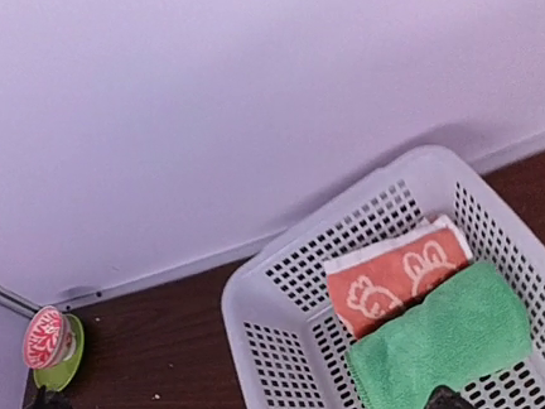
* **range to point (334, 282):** 393 mm
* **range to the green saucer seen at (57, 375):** 629 mm
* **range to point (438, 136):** 446 mm
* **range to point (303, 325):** 465 mm
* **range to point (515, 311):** 292 mm
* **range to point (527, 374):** 324 mm
